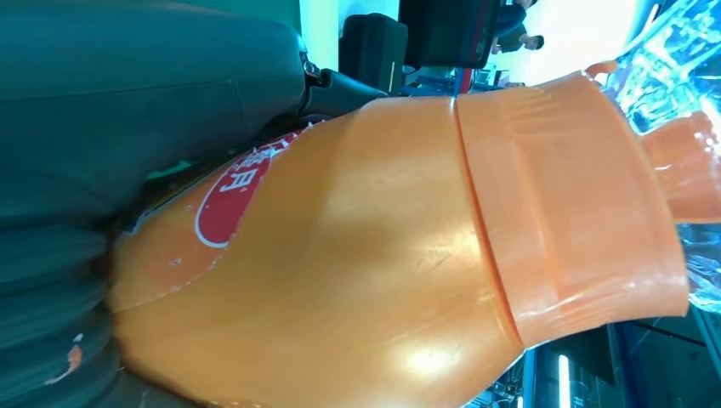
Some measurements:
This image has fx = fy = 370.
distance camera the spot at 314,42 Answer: Approx. 28.1 in
